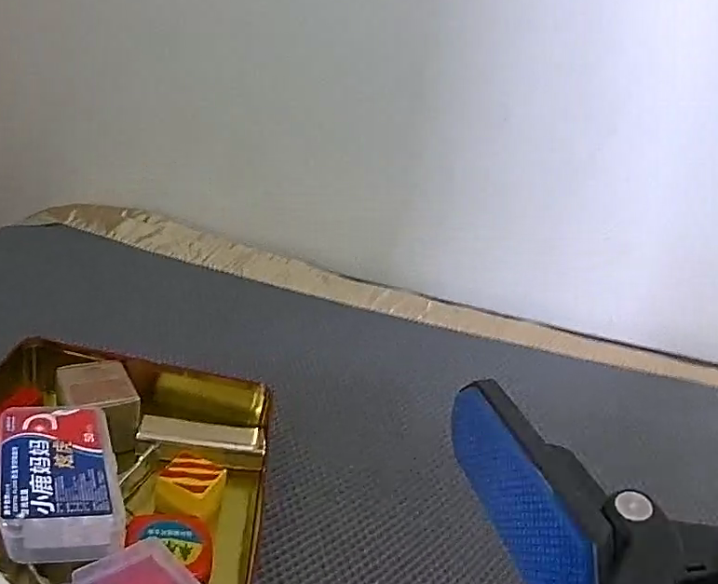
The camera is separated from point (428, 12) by 55.0 centimeters.
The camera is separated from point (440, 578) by 30.7 centimeters.
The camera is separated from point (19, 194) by 74.3 centimeters.
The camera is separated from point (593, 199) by 59.4 centimeters.
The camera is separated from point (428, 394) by 48.5 centimeters.
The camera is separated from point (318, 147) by 63.1 centimeters.
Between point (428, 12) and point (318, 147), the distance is 19.6 centimeters.
